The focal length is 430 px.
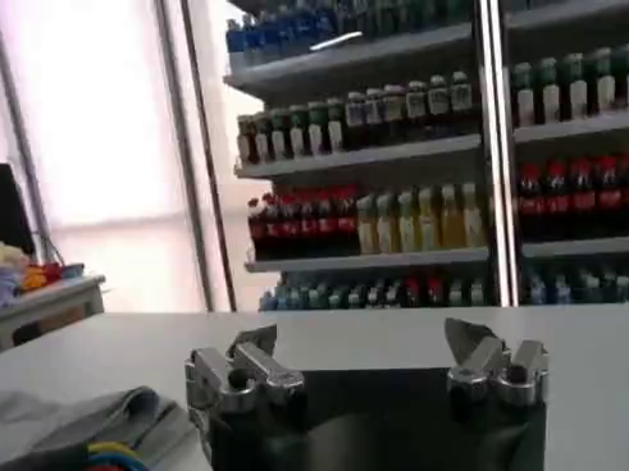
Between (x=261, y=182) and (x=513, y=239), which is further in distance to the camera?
(x=261, y=182)

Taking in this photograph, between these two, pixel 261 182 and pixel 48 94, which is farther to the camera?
pixel 48 94

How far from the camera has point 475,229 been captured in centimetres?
132.1

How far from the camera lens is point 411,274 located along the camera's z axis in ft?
5.121

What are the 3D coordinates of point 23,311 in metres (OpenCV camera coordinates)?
(-0.805, 0.212, 1.244)

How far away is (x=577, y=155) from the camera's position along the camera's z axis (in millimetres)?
1409

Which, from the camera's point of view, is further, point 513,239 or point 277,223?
point 277,223

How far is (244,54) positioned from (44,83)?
5.841ft

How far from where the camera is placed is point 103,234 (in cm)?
275.5

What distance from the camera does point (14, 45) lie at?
2755 mm

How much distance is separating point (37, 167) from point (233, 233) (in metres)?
1.499

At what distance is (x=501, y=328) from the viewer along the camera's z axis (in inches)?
21.52

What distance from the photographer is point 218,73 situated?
7.233 ft

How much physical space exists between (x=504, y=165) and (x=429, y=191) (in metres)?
0.310

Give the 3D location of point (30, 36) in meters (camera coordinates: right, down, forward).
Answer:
(-1.687, -1.186, 2.697)

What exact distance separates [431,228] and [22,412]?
114.4 cm

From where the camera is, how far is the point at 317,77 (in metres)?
1.601

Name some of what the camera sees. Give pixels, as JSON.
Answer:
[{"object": "grey shirt", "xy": [68, 423]}]
